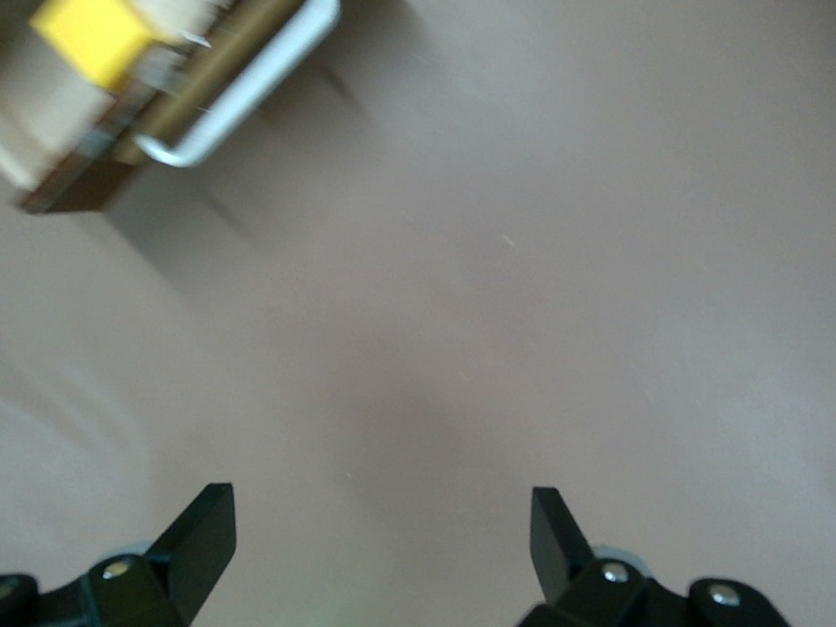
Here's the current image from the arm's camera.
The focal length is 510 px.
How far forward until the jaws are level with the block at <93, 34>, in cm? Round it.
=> around 20 cm
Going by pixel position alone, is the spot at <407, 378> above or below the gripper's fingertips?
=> above
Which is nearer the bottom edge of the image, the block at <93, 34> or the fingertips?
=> the fingertips
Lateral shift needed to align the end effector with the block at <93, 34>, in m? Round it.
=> 0.21 m to the left
